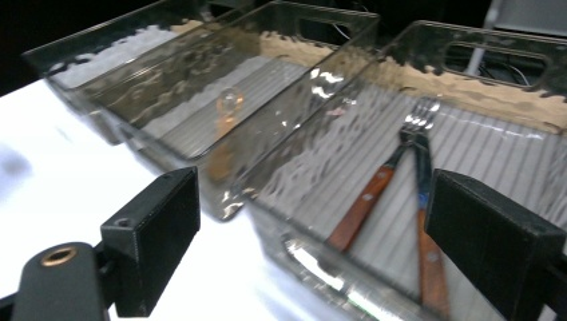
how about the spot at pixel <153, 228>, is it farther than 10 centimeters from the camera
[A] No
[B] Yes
A
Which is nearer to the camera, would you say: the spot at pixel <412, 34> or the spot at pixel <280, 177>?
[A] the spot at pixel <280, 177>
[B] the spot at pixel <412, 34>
A
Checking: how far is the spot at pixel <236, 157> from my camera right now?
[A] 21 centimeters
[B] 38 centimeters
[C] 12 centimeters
A
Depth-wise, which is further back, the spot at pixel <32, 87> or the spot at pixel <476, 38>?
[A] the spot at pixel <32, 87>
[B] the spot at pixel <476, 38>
A
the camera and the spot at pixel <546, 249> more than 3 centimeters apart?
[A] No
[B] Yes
B
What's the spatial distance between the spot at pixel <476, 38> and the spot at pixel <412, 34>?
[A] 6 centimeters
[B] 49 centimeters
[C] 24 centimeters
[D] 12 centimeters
A
